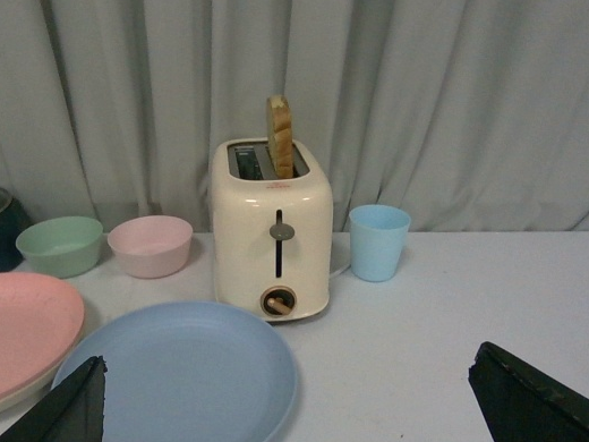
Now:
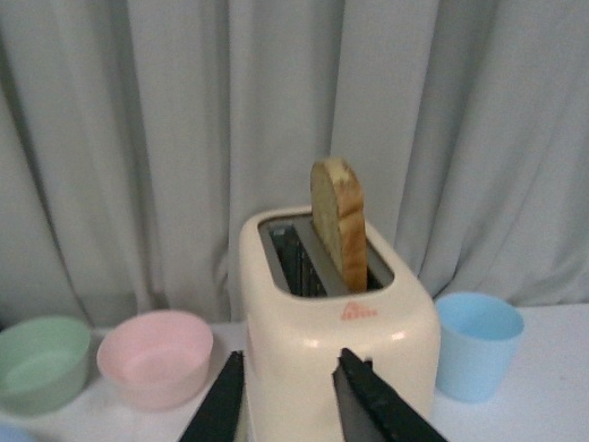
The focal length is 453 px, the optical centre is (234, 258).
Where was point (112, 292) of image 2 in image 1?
[120, 201]
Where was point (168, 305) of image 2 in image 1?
[161, 212]
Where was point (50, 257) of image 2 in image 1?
[75, 169]
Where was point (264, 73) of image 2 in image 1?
[235, 35]
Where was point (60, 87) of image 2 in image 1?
[91, 39]
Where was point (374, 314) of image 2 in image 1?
[288, 187]
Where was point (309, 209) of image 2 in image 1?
[266, 138]
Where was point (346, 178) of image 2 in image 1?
[281, 105]
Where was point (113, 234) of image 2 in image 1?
[123, 152]
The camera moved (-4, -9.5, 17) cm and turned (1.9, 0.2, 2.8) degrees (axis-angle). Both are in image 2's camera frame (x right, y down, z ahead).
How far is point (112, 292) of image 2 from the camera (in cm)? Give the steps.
Same point in image 1: (120, 201)
Lens distortion: small
Without the rotation = (120, 201) rotated by (-1.9, -0.2, -2.8) degrees = (116, 222)
Shift in y = 222 - 292 = -70 px
Pixels from centre = 222 - 258 = -36 px
Depth = (focal length * move down - pixels from centre * move ahead) / shift = (453 * (-9.5) - (-36) * 17) / (-70) = (-4303.5 - (-612)) / (-70) = -3691.5 / (-70) = 52.7 cm
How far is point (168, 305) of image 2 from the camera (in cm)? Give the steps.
Same point in image 1: (161, 212)
Lens distortion: small
Without the rotation = (161, 212) rotated by (-1.9, -0.2, -2.8) degrees = (158, 231)
Shift in y = 231 - 305 = -74 px
Pixels from centre = 231 - 258 = -27 px
Depth = (focal length * move down - pixels from centre * move ahead) / shift = (453 * (-9.5) - (-27) * 17) / (-74) = (-4303.5 - (-459)) / (-74) = -3844.5 / (-74) = 52.0 cm
